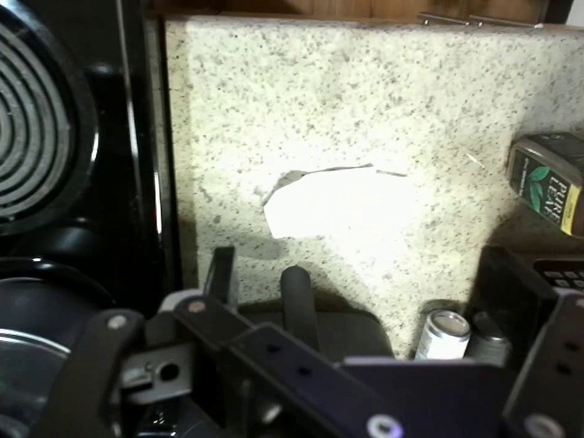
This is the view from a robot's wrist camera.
Query: Give the 3D distance separating the counter at (274, 79) and the paper at (341, 204). Reply in plain English.
Result: Around 154 mm.
Query: does the camera sit more than 600 mm from the paper at (341, 204)
(yes/no)
Result: No.
Query: What's the spatial distance between the surface at (336, 166) and the surface at (539, 173)? Reply in plain English.
Result: Approximately 192 mm.
Query: Under 200 mm from the camera, the counter at (274, 79)? (yes/no)
Result: No.
Query: What's the straight distance from the surface at (321, 278) over to the surface at (200, 316)? Reply in plain English.
Result: About 446 mm.
Query: Say the depth of the surface at (468, 204). Reply in plain English.
Result: Estimated at 510 mm.
Query: What's the depth of the surface at (336, 166) in this frame? Reply in plain English.
Result: Looks like 477 mm.
Query: hey which is further back, the surface at (539, 173) or the surface at (345, 304)
Reply in plain English.
Result: It's the surface at (345, 304).
